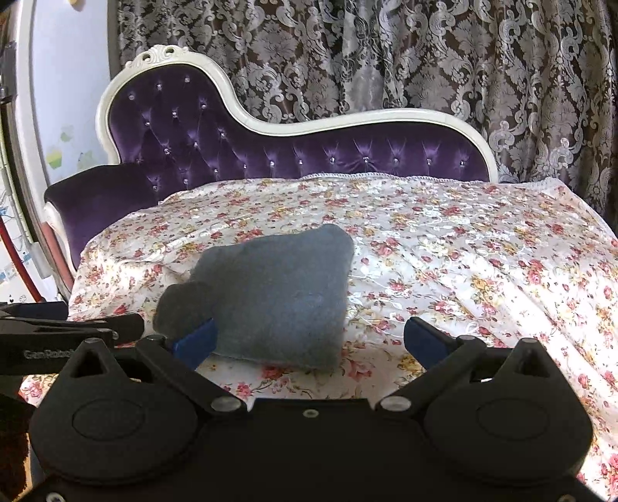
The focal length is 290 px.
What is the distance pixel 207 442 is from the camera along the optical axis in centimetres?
4.4

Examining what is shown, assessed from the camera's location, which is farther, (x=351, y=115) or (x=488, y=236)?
(x=351, y=115)

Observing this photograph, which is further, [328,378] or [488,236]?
[488,236]

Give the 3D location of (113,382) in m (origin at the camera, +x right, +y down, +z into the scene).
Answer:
(-0.050, 0.032, 0.054)

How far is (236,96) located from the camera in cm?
81.7

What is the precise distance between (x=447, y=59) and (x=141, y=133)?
92.6 centimetres

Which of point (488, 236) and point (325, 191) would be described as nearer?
point (488, 236)

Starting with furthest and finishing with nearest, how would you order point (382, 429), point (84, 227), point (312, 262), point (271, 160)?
point (271, 160) → point (84, 227) → point (312, 262) → point (382, 429)

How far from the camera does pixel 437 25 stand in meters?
0.520

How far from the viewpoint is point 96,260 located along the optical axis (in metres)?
0.524

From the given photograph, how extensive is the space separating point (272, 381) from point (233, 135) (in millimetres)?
781

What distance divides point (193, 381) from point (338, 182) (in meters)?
0.687

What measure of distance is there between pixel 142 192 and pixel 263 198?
0.420 meters

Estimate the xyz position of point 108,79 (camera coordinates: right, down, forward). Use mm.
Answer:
(-748, -640, 712)

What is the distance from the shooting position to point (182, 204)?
724 mm

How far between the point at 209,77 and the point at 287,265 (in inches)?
30.42

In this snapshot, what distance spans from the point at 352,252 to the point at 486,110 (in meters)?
0.654

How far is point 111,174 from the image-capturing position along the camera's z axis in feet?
2.235

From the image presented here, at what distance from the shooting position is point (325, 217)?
0.543 m

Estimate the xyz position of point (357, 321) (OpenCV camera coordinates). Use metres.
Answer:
(0.048, 0.072, 0.300)

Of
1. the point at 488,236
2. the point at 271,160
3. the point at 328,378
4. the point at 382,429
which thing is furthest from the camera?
the point at 271,160

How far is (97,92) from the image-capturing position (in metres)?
0.687

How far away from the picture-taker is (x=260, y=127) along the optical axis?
818 mm
